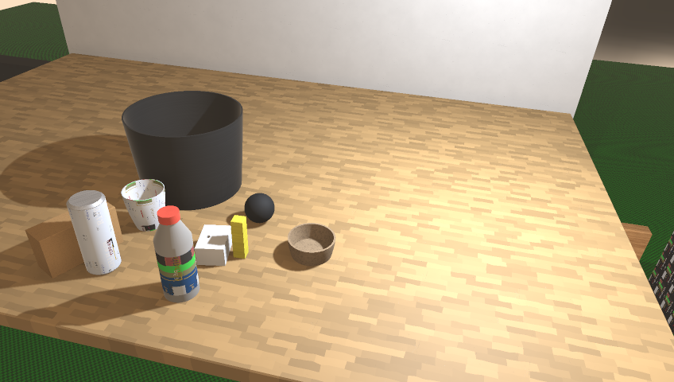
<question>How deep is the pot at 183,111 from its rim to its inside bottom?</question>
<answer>0.157 m</answer>
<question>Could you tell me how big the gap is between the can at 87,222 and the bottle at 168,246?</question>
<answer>0.096 m</answer>
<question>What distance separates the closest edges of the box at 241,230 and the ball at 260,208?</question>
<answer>0.067 m</answer>
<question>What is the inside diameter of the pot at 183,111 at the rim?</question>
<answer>0.220 m</answer>
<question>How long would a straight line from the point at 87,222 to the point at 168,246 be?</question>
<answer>0.144 m</answer>
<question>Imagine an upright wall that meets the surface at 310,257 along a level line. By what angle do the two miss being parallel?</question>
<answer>8°</answer>
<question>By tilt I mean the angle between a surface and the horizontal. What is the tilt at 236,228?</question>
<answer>90°</answer>
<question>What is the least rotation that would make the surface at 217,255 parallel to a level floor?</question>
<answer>90°</answer>
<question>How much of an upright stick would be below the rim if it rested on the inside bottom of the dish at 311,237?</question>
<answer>0.029 m</answer>
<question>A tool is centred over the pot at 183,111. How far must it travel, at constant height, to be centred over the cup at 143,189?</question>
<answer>0.153 m</answer>
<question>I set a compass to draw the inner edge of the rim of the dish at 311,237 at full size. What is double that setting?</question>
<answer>0.076 m</answer>
